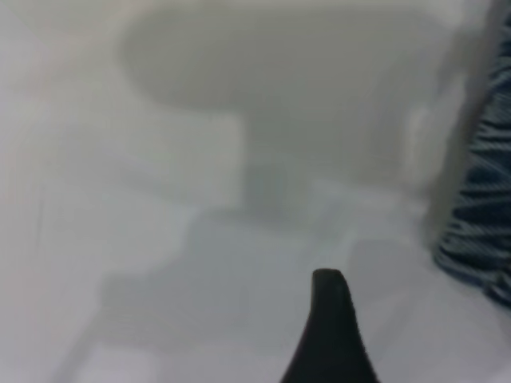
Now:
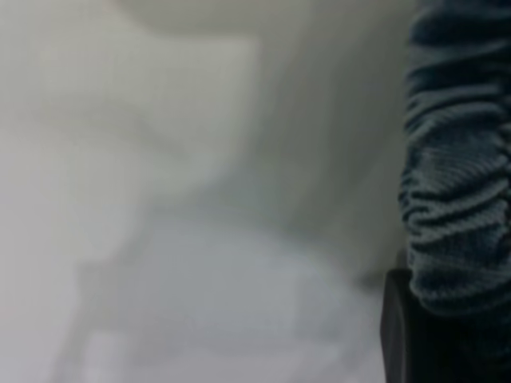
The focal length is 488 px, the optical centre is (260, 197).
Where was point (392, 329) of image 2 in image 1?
on the gripper
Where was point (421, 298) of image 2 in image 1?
on the gripper
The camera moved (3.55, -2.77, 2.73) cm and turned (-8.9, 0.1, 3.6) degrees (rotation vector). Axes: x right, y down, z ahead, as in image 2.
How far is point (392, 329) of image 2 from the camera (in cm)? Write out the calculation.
In image 1: it moves with the camera, so can't triangulate
Depth by eye: about 11.5 cm
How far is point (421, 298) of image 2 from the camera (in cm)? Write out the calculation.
In image 1: it moves with the camera, so can't triangulate
Depth by eye: about 9.7 cm
